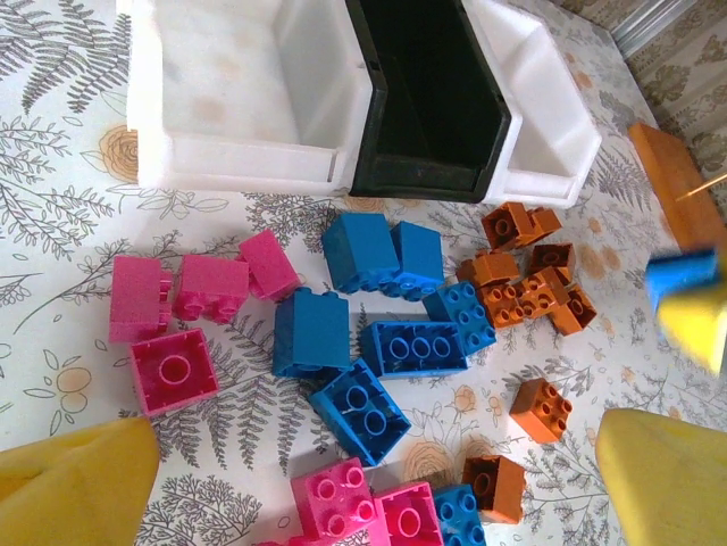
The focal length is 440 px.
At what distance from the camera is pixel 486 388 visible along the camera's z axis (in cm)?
31.1

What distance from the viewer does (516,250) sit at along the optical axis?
39.0cm

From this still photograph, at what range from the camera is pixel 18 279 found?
0.200 metres

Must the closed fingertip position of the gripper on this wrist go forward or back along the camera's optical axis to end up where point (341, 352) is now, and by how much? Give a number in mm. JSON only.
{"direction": "forward", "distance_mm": 137}

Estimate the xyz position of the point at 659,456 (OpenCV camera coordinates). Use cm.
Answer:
(5.0, 3.1, 7.4)

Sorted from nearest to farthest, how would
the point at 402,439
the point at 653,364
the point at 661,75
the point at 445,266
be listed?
the point at 402,439 → the point at 445,266 → the point at 653,364 → the point at 661,75

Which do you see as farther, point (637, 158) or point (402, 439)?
point (637, 158)

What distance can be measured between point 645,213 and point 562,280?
278 millimetres

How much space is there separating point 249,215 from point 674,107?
2.600ft

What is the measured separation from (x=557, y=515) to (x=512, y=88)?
388 millimetres

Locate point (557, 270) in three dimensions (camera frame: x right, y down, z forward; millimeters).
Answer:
(155, -3, 360)

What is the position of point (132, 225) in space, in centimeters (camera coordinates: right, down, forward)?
(-12.5, -2.6, 23.4)

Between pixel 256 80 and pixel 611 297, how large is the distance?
0.381 metres

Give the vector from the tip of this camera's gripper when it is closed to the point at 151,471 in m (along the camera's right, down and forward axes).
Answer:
(-0.048, 0.008, 0.001)

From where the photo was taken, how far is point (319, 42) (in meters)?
0.286

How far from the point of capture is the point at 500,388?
0.317 m

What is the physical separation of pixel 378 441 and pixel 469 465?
7.6 centimetres

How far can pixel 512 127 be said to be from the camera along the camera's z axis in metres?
0.325

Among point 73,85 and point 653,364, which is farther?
point 653,364

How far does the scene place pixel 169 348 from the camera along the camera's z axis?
202 mm

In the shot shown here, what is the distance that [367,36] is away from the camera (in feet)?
0.887

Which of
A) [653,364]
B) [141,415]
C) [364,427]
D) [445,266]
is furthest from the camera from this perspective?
[653,364]

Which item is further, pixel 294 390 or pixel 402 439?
pixel 402 439

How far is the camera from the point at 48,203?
218 millimetres

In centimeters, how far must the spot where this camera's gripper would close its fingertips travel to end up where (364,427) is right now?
14.6

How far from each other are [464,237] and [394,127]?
0.354ft

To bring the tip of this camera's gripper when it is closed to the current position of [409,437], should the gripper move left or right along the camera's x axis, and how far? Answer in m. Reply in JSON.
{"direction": "right", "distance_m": 0.024}
